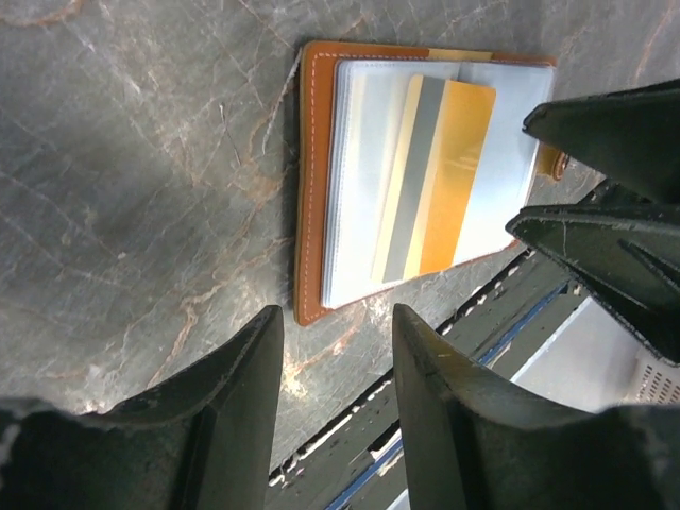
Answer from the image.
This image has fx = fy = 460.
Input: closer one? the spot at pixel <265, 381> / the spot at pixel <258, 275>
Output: the spot at pixel <265, 381>
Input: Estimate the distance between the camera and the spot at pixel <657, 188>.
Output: 201 millimetres
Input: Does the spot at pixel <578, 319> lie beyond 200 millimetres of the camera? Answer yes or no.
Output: yes
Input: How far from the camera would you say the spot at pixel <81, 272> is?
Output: 128 millimetres
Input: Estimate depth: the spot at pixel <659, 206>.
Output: 143 millimetres
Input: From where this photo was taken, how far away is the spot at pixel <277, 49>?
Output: 140 millimetres
